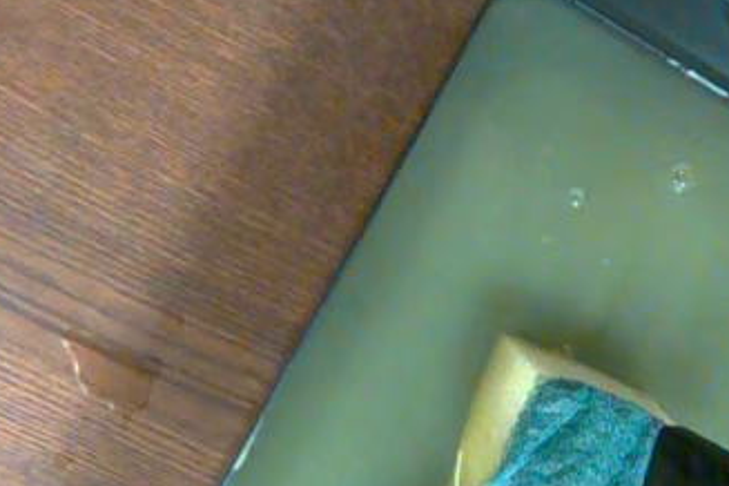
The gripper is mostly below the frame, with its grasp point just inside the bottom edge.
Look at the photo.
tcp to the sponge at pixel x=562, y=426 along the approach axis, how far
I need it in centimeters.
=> 8.7 centimeters.
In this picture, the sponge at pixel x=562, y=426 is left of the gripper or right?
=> I'm going with right.
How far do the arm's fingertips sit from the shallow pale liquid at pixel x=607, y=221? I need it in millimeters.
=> I estimate 170 millimeters.
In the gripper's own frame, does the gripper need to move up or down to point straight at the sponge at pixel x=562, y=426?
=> Go down.
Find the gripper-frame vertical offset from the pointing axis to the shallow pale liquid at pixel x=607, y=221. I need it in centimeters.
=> The gripper should go 3.0 centimeters down.
